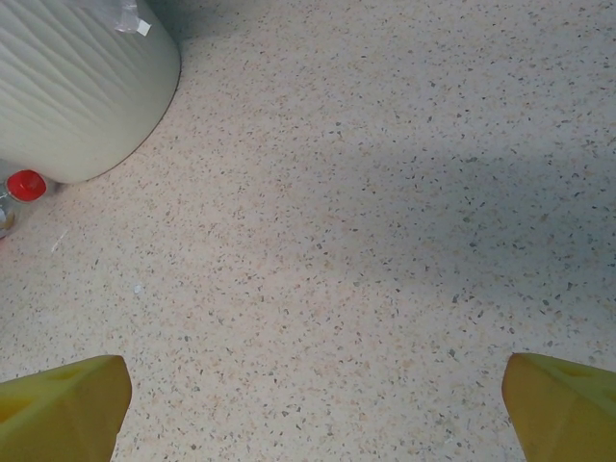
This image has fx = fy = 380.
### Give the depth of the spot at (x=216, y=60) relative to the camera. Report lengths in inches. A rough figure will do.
16

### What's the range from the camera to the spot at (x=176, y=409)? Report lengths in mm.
267

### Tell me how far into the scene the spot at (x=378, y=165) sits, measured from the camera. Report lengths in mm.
280

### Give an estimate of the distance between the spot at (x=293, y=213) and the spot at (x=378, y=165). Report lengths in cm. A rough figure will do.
7

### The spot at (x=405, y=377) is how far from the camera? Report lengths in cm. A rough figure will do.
22

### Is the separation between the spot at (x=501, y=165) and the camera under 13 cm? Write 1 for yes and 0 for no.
0

